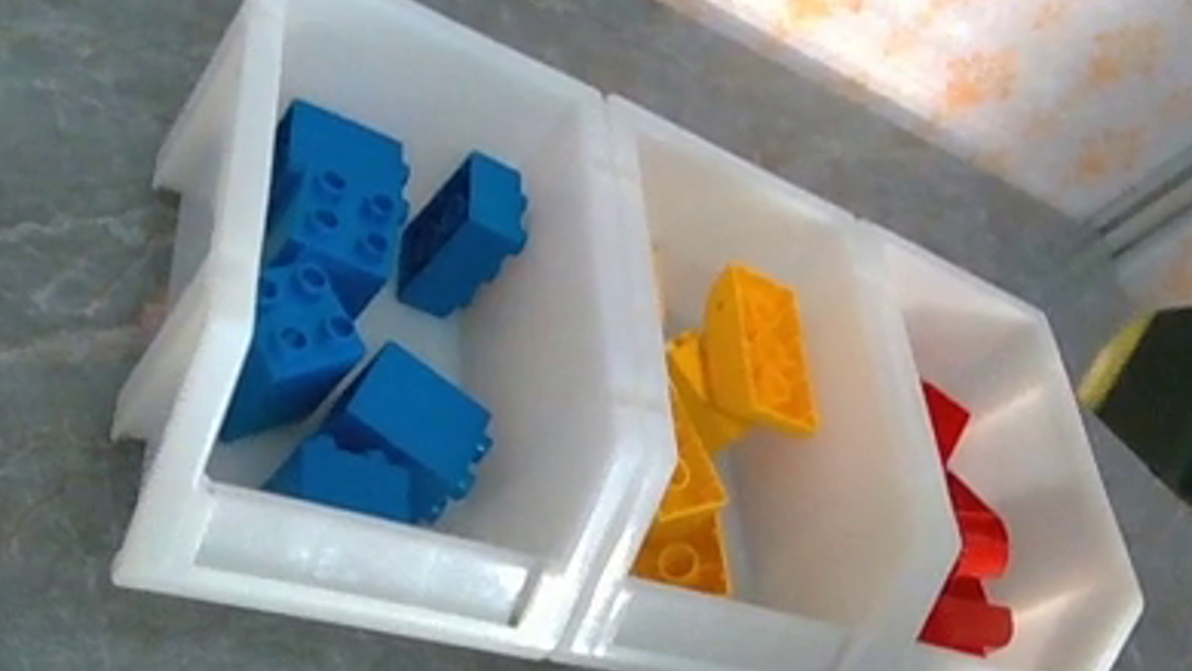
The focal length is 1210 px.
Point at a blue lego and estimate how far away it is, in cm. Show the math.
Location: (399, 409)
Edges: (354, 380), (469, 481)
Apparent size = sqrt((469 - 354)^2 + (481 - 380)^2) = 153 px
Real size ≈ 4.3 cm
Distance from the camera = focal length * real size / apparent size = 1210 * 4.3 / 153 = 34.0 cm
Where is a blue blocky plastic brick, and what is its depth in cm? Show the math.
Location: (467, 231)
Edges: (406, 302), (519, 176)
Apparent size = sqrt((519 - 406)^2 + (302 - 176)^2) = 169 px
Real size ≈ 5.6 cm
Distance from the camera = focal length * real size / apparent size = 1210 * 5.6 / 169 = 40.1 cm
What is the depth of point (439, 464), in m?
0.34
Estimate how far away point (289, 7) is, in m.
0.34
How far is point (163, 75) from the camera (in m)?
0.40
